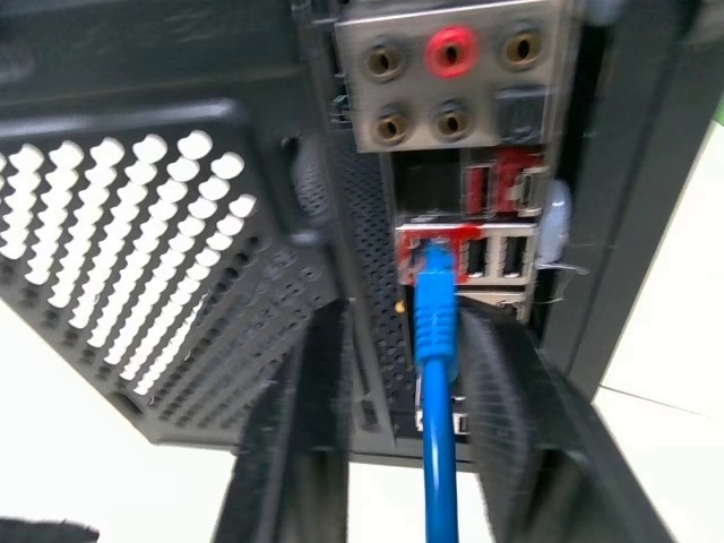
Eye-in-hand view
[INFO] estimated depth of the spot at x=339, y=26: 7.9 cm.
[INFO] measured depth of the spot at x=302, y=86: 8.5 cm.
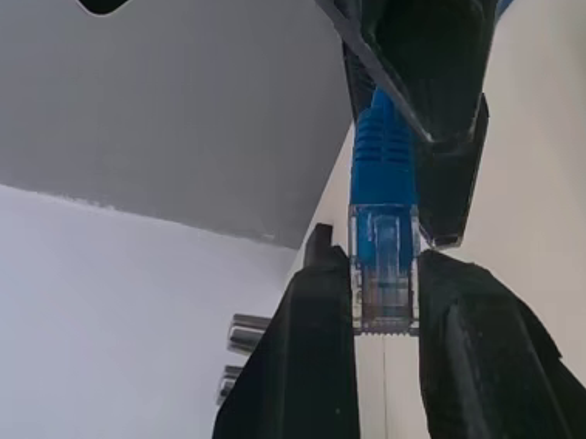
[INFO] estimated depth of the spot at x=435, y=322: 8.1 cm.
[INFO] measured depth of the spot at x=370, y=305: 9.4 cm.
